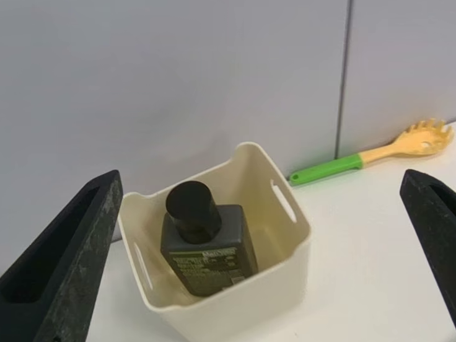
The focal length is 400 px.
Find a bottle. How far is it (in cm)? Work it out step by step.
Location: (206, 238)
Endpoints: (160, 249), (246, 224)
Size in pixels = √((246 − 160)² + (249 − 224)²) = 90 px
True size ≈ 6.6 cm
Distance = focal length × true size / size in pixels = 400 × 6.6 / 90 = 29.3 cm
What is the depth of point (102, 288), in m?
0.399
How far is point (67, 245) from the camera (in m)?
0.093
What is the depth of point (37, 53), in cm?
24.7
